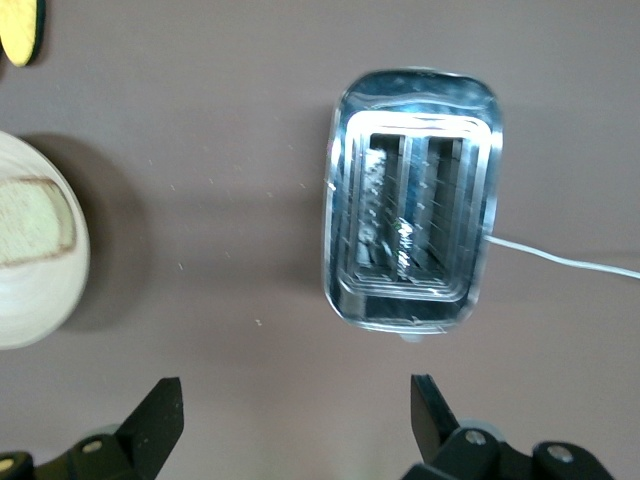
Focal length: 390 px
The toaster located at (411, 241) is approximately 158 mm in width.
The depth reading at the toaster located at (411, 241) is 365 mm.
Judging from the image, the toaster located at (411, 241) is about 247 mm long.
